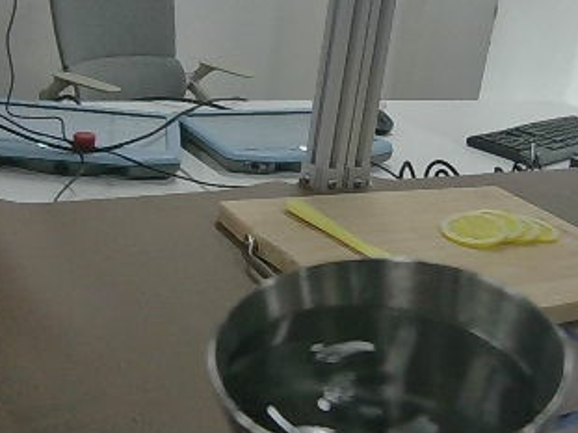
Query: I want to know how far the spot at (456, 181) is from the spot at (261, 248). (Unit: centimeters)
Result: 36
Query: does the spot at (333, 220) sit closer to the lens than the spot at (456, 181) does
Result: Yes
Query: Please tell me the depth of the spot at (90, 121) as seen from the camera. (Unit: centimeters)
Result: 123
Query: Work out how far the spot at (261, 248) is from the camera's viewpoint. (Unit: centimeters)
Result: 68
